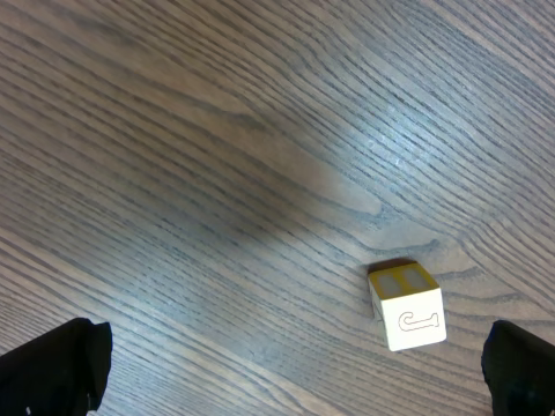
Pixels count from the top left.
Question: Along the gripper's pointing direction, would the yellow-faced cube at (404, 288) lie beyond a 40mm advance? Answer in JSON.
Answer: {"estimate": true}

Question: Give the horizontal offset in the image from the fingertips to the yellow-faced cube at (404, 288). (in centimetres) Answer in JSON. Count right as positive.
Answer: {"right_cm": 6.1}

